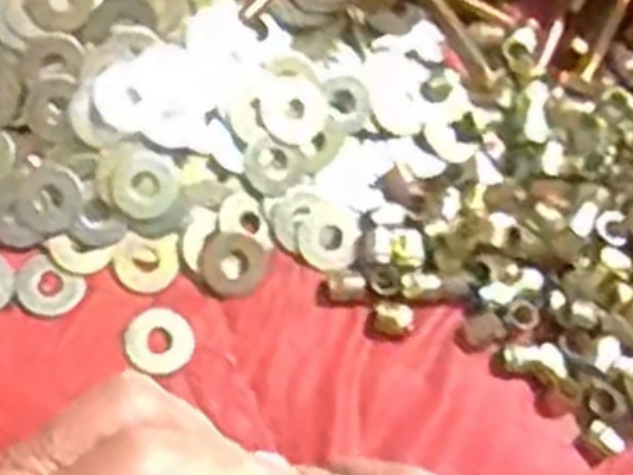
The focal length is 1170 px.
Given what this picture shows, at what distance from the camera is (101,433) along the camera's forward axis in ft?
0.882

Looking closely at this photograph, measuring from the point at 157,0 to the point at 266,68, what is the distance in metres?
0.042

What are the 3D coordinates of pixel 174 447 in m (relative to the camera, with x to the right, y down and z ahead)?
(-0.033, 0.048, 0.265)

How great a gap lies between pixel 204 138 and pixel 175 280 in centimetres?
4.7

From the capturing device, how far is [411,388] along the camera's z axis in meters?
0.376

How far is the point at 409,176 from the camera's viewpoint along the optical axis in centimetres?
39.2

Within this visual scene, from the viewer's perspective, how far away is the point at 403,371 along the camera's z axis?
37.8cm

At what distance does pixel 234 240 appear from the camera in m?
0.378

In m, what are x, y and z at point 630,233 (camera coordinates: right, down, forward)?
(0.099, -0.001, 0.381)

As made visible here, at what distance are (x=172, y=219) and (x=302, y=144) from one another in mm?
50

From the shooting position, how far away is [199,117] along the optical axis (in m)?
0.378

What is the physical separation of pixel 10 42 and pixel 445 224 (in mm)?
153

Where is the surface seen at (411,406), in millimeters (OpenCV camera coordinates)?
(30, 54, 374)

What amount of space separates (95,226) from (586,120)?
0.167 m

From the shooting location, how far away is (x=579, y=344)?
37.5 cm

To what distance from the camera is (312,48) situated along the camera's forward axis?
0.390m

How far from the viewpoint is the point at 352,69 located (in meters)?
0.395

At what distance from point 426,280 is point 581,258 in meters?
0.049
